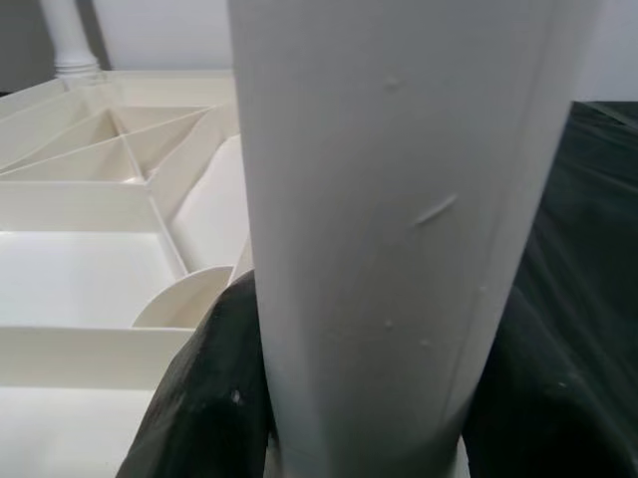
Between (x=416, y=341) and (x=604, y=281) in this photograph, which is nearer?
(x=416, y=341)

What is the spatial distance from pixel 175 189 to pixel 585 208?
0.307 metres

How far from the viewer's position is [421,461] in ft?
0.201

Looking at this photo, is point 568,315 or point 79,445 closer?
point 79,445

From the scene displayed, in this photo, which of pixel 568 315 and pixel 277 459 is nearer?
pixel 277 459

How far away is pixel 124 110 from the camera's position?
1.503 ft

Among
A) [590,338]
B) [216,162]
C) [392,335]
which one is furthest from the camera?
[216,162]

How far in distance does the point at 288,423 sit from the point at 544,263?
22.7cm

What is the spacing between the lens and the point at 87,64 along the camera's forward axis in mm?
479

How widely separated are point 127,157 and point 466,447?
0.337m

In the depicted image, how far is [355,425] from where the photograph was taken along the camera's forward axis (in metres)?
0.058

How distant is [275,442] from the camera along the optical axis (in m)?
0.066

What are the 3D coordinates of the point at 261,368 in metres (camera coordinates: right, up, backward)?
(-0.009, -0.020, -0.060)

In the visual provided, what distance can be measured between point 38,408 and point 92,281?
85 millimetres

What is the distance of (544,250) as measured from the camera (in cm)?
25.2

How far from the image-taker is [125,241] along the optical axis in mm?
248

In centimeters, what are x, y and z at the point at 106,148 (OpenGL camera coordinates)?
(-17.5, 6.9, -33.0)

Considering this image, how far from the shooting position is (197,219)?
0.269m

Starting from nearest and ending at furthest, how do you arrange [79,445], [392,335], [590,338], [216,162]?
[392,335] → [79,445] → [590,338] → [216,162]

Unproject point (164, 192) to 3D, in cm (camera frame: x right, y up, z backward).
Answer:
(-11.1, 2.9, -29.1)

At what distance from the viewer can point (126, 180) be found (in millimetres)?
318

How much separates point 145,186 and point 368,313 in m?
0.262

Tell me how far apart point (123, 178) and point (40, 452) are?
0.230 meters
